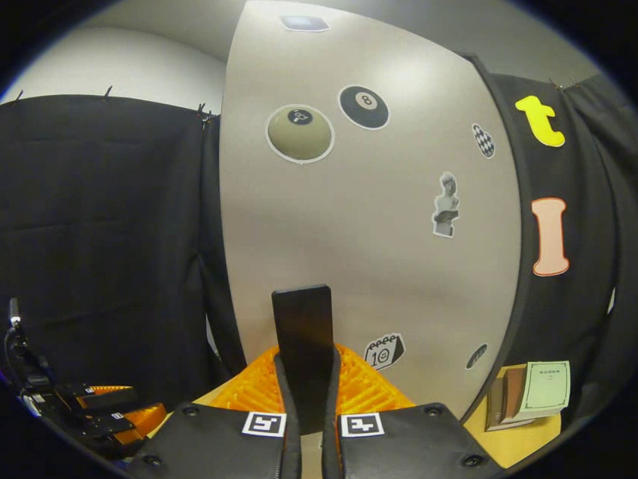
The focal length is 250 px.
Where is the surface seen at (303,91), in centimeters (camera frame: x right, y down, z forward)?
(-1.0, -11.9, 14.2)

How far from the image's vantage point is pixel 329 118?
0.146 metres

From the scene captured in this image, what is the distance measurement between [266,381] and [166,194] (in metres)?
0.601

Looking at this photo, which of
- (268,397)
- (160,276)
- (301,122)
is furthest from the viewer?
(160,276)

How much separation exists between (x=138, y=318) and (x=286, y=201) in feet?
1.875

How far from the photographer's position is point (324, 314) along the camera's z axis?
0.127 metres

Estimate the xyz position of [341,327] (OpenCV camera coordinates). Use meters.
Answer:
(0.016, 0.069, 0.156)

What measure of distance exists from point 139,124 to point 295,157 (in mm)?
618

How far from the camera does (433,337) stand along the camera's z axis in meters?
0.180

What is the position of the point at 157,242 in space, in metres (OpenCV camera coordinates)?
(-0.401, 0.006, 0.504)

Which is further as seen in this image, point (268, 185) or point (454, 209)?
point (454, 209)

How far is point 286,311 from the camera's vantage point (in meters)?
0.121

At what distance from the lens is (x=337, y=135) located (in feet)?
0.488

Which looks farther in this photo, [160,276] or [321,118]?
[160,276]

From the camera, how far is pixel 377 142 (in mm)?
156

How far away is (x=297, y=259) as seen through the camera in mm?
148

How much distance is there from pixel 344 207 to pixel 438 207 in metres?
0.080

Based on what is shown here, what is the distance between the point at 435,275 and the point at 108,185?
0.665m

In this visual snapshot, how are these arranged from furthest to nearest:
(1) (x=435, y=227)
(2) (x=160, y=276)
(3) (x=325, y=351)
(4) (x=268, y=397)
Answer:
(2) (x=160, y=276) → (1) (x=435, y=227) → (3) (x=325, y=351) → (4) (x=268, y=397)

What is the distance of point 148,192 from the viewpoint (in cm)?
48.6

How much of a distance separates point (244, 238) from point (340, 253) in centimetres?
6.2

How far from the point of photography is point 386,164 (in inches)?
6.34

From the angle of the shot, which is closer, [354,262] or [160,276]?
[354,262]
